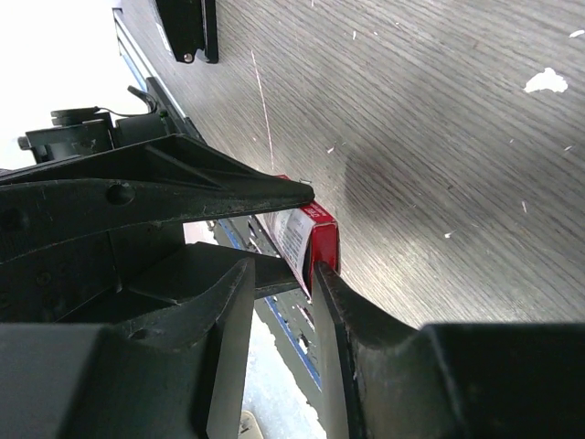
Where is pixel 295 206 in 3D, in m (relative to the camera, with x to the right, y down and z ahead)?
(0.004, -0.008, 0.157)

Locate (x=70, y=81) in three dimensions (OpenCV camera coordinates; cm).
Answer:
(-37.9, -24.8, 62.1)

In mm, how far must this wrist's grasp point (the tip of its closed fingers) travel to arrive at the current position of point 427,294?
68

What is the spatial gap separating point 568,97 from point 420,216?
0.068m

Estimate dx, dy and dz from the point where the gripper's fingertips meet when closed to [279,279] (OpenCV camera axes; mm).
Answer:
(-2, 9, 23)

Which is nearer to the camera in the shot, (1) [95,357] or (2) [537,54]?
(1) [95,357]

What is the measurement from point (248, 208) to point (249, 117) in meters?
0.139

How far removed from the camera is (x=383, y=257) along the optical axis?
0.595 feet

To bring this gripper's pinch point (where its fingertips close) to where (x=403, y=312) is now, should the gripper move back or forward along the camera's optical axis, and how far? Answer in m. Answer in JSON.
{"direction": "forward", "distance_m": 0.030}

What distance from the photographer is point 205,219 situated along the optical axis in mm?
146

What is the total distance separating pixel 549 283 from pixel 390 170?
0.242ft

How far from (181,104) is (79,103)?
0.369m

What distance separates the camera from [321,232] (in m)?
0.143

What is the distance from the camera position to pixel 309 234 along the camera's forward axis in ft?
0.471

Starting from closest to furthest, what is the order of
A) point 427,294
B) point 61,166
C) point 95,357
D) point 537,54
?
point 95,357, point 537,54, point 61,166, point 427,294

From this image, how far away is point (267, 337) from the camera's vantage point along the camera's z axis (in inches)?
14.26

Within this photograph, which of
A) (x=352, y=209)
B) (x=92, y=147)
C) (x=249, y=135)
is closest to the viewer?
(x=352, y=209)

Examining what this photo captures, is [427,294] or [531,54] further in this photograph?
[427,294]

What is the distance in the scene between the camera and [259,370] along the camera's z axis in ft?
1.393

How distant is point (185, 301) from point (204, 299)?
64 millimetres

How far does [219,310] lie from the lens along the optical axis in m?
0.090

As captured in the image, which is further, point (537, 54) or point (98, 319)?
point (98, 319)

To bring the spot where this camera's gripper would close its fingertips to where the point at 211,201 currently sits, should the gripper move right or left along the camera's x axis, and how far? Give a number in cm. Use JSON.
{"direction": "left", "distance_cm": 2.8}

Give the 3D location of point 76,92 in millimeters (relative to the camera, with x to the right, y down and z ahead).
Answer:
(-379, -235, 638)

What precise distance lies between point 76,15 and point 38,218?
1.980 feet

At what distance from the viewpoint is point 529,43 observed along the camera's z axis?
101 millimetres

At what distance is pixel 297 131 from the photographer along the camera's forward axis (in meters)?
0.216
